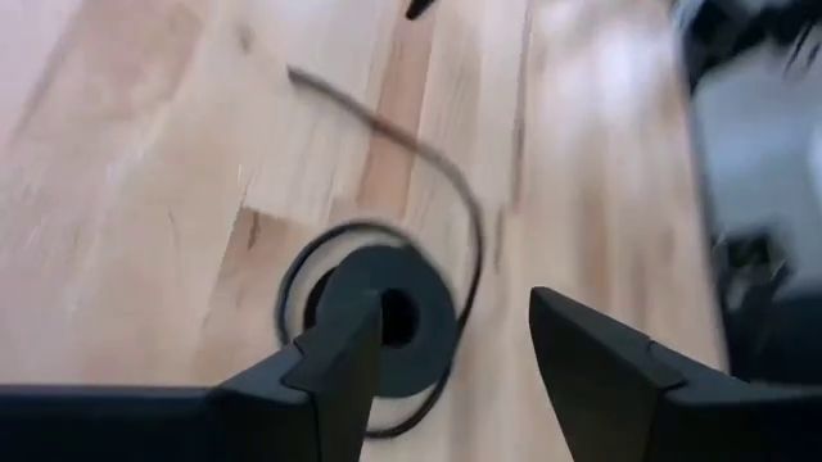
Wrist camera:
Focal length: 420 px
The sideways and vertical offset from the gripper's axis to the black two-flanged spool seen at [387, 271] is 22 millimeters left and 25 millimeters down.
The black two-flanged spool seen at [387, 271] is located 83 millimeters from the end effector's fingertips.
